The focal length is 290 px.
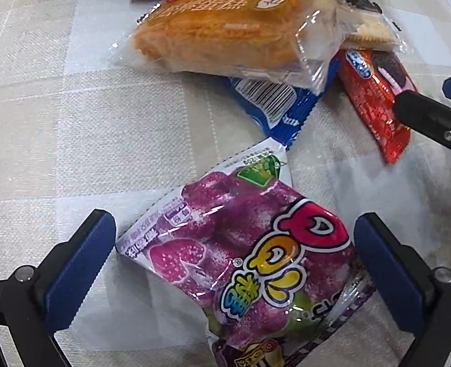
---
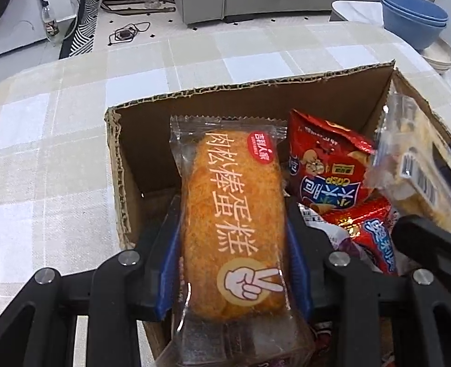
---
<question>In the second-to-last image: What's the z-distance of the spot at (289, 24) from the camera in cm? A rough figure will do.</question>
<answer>11 cm</answer>
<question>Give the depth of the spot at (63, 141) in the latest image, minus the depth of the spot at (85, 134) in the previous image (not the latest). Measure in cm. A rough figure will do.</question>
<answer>14 cm</answer>
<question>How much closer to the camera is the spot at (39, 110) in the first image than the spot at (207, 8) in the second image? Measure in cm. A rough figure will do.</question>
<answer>116 cm</answer>
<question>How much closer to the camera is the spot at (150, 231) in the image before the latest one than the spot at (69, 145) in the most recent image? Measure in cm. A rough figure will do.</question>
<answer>17 cm</answer>
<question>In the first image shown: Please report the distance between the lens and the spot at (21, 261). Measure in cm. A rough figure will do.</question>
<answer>13 cm</answer>
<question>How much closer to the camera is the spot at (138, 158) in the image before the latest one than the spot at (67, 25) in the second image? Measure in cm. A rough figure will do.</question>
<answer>115 cm</answer>
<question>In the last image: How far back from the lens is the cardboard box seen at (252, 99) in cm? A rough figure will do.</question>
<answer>18 cm</answer>
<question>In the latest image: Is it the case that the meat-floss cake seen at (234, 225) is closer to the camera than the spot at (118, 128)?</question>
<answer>Yes</answer>
